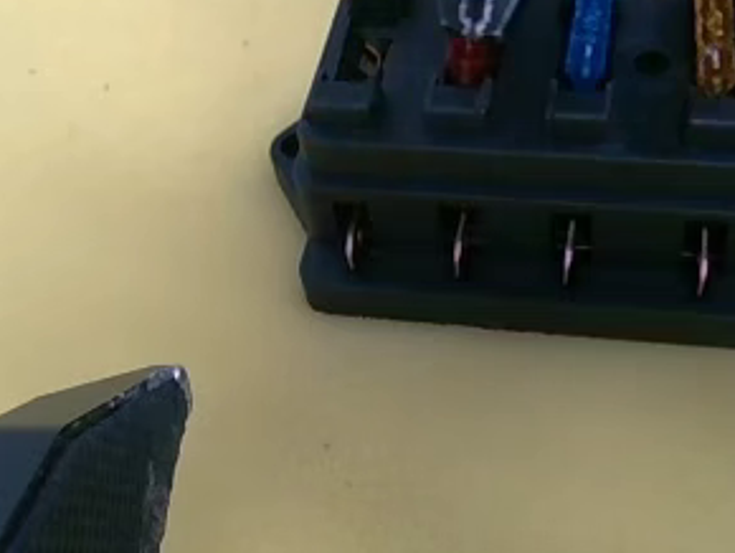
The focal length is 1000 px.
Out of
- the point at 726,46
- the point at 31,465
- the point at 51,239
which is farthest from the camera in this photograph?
the point at 51,239

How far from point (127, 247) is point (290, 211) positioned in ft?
0.09

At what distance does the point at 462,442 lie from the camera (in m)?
0.14

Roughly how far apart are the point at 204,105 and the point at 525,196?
0.243ft

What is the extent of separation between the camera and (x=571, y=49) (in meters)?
0.13

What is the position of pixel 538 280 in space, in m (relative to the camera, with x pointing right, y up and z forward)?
(0.024, 0.000, 0.138)

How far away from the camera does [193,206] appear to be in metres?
0.17

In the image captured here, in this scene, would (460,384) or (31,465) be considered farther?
(460,384)

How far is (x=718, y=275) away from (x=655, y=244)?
10 mm

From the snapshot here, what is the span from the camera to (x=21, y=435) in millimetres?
75

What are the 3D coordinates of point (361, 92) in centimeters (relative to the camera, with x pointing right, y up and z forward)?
(-0.1, 2.3, 12.6)

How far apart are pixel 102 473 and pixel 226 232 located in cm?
8.8

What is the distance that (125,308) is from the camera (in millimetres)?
158

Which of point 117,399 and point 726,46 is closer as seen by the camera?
point 117,399

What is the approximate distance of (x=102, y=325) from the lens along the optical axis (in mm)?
156

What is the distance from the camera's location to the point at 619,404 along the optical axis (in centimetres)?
13.8

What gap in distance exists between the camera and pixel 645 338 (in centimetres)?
13.9

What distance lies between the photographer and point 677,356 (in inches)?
5.60

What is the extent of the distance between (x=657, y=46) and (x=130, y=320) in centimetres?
8.7

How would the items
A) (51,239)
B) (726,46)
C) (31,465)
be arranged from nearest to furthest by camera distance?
(31,465), (726,46), (51,239)

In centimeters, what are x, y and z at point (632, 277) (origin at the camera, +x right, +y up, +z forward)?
(3.6, 0.0, 13.6)

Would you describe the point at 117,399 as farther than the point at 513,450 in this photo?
No
